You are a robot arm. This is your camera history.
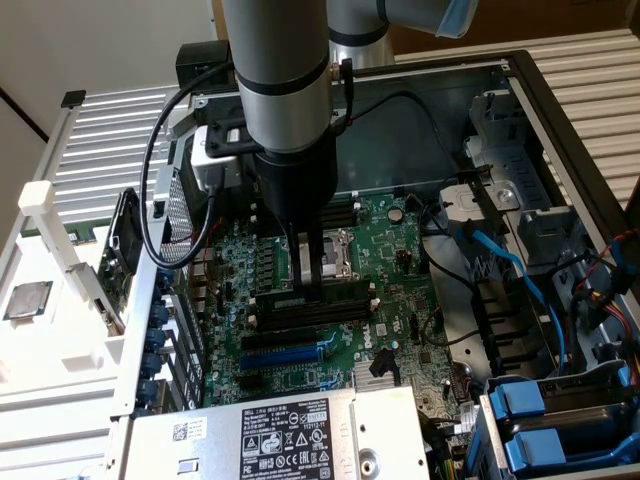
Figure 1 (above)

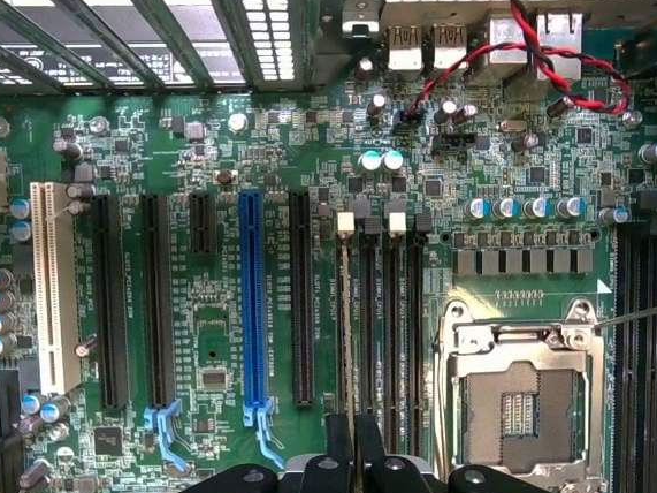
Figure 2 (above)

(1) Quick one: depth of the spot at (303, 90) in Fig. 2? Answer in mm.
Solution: The spot at (303, 90) in Fig. 2 appears at a camera distance of 194 millimetres.
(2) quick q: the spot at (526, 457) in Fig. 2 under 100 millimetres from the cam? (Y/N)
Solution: N
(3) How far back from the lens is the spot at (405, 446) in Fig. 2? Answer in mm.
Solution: In camera coordinates, the spot at (405, 446) in Fig. 2 has a depth of 198 millimetres.
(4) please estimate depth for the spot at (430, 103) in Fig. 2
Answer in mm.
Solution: From the lens, the spot at (430, 103) in Fig. 2 is about 195 millimetres away.
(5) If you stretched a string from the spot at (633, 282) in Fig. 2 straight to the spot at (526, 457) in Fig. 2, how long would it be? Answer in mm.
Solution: The straight-line distance between the spot at (633, 282) in Fig. 2 and the spot at (526, 457) in Fig. 2 is 91 millimetres.
